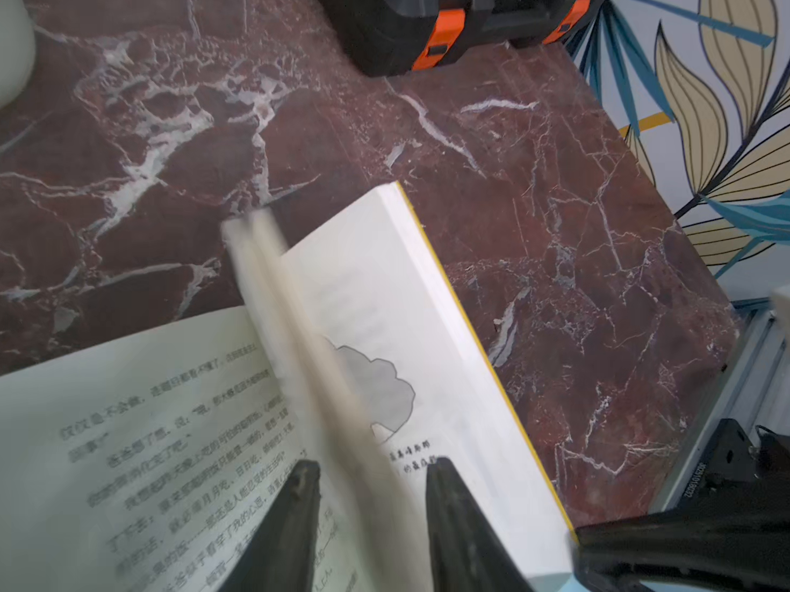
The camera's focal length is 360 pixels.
the printed page at (374, 288) from gripper fingertips (centimetres)	6.5
